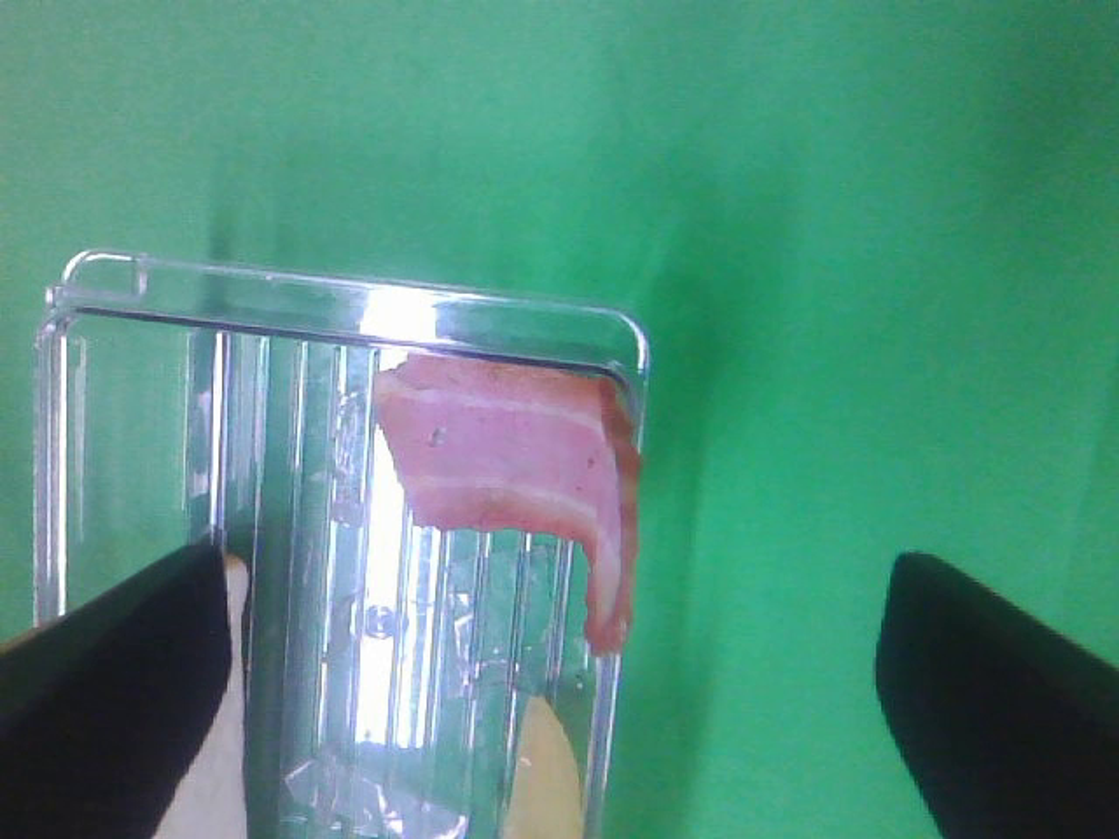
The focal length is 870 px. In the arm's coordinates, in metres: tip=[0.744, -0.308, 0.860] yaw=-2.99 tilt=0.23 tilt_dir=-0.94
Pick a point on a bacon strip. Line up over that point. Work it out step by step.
Bacon strip: pixel (499, 446)
Where the gripper would land: (592, 463)
Offset right in the image ~ -0.023 m
Offset up in the image ~ 0.001 m
Image right, in the arm's axes = (cos(yaw), sin(yaw)) = (cos(-2.99), sin(-2.99)) = (-0.989, -0.151)
Image up, in the arm's axes = (-sin(yaw), cos(yaw)) = (0.151, -0.989)
Move = offset right * image right + offset up * image up = -0.023 * (-0.989, -0.151) + 0.001 * (0.151, -0.989) = (0.023, 0.002) m
Goal = tip + move = (0.744, -0.308) + (0.023, 0.002) = (0.767, -0.306) m
Distance to move = sqrt(0.023**2 + 0.002**2) = 0.023 m
Lined up before the move (within 0.02 m)? 0.023 >= 0.02, so no
